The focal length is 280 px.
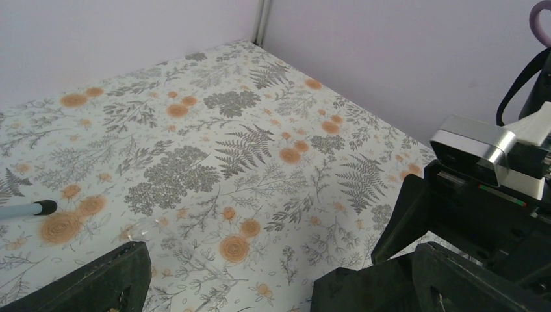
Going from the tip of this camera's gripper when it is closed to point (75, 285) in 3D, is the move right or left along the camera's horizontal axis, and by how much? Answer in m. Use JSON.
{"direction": "left", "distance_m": 0.048}

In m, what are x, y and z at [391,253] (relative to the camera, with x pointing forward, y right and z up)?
(0.224, 0.092, -0.079)

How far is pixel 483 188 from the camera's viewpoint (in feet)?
0.695

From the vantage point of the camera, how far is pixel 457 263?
0.241ft

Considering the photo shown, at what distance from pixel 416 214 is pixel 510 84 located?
538mm

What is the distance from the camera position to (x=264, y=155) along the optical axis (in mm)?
526

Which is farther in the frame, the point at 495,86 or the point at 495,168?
the point at 495,86

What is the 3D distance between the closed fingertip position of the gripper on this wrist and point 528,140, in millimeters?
168

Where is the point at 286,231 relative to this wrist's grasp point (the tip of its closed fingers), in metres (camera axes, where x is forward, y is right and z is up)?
(0.329, 0.013, -0.080)

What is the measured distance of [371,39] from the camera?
68.8cm

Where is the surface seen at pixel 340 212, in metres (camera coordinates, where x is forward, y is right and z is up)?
(0.473, 0.108, -0.096)

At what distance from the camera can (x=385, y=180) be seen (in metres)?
0.553

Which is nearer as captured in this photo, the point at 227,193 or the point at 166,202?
the point at 166,202

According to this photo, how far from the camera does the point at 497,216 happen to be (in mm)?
199

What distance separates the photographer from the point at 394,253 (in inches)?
8.91

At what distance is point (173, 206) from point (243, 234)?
0.362ft

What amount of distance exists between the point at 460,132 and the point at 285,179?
336 millimetres

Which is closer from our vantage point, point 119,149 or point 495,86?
point 119,149

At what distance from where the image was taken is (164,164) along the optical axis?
1.503 ft

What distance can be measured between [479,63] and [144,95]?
27.38 inches

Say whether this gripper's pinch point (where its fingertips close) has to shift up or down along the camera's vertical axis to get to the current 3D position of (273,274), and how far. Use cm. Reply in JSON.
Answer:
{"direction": "down", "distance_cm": 12.5}

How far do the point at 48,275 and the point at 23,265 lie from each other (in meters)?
0.031

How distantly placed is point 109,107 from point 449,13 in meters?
0.701

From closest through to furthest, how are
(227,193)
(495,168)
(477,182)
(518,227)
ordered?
(495,168)
(518,227)
(477,182)
(227,193)

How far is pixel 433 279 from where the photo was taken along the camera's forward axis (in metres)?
0.082

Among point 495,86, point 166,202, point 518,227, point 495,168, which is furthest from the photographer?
point 495,86

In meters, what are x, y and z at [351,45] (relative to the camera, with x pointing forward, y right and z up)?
(0.725, 0.193, 0.284)
